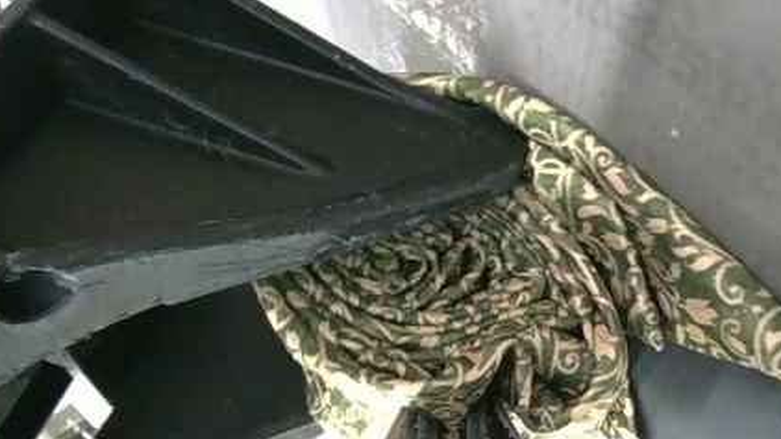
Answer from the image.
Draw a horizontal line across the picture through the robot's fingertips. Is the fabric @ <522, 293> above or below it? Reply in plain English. The fabric @ <522, 293> appears above the robot's fingertips in the picture.
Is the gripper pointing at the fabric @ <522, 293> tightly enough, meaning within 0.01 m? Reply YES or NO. NO
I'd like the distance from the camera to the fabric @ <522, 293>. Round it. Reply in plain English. Estimated at 0.13 m.
